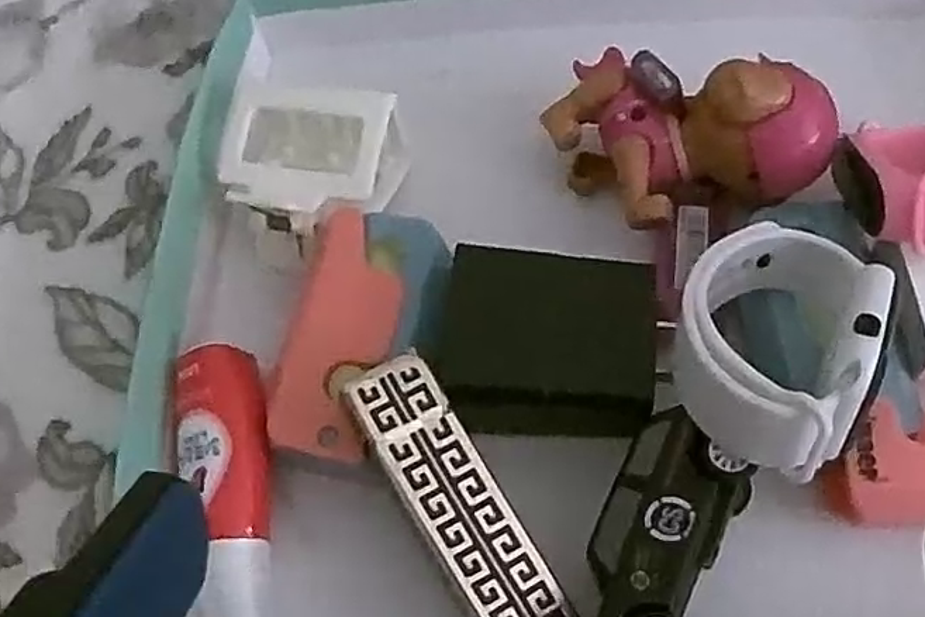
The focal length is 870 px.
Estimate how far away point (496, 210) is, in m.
0.258
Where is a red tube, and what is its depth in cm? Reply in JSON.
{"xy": [224, 475], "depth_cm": 19.5}
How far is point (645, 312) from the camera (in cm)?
20.9
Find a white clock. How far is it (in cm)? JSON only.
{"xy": [309, 144], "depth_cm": 24.2}
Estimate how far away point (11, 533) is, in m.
0.208
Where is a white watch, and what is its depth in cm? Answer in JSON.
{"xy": [791, 348], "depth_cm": 20.8}
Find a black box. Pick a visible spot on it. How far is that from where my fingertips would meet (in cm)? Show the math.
Where the fingertips would meet: at (566, 465), depth ~ 12.9 cm
Black box: at (552, 348), depth ~ 20.2 cm
Forward = object depth - fingertip depth = 20.2 - 12.9 = 7.3 cm
Right of the fingertips ~ -0.3 cm
Down from the fingertips ~ -0.8 cm
Distance = sqrt(forward**2 + right**2 + down**2) = sqrt(7.3**2 + (-0.3)**2 + (-0.8)**2) = 7.3 cm
